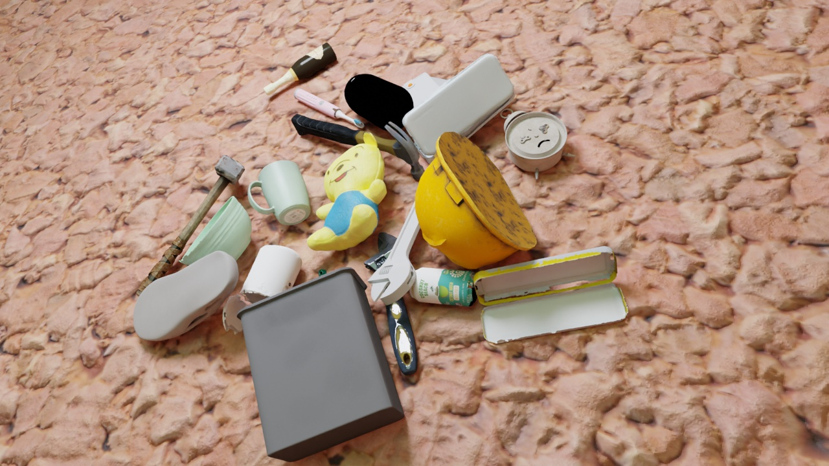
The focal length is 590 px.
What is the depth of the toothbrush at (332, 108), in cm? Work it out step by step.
Edge pixels: (294, 92), (364, 127)
Real size parallel to the image plane ≈ 16.9 cm
Size in the image = √((364 - 294)² + (127 - 92)²) = 78 px
Depth = focal length · real size / size in the image = 590 · 16.9 / 78 = 127.8 cm
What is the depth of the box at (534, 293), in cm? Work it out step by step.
Edge pixels: (481, 319), (621, 291)
Real size parallel to the image plane ≈ 21.0 cm
Size in the image = √((621 - 481)² + (319 - 291)²) = 143 px
Depth = focal length · real size / size in the image = 590 · 21.0 / 143 = 86.6 cm
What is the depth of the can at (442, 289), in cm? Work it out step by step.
Edge pixels: (409, 290), (476, 296)
Real size parallel to the image plane ≈ 10.4 cm
Size in the image = √((476 - 409)² + (296 - 290)²) = 67 px
Depth = focal length · real size / size in the image = 590 · 10.4 / 67 = 91.6 cm
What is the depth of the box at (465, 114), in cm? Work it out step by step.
Edge pixels: (405, 129), (504, 71)
Real size parallel to the image plane ≈ 20.8 cm
Size in the image = √((504 - 405)² + (129 - 71)²) = 115 px
Depth = focal length · real size / size in the image = 590 · 20.8 / 115 = 106.7 cm
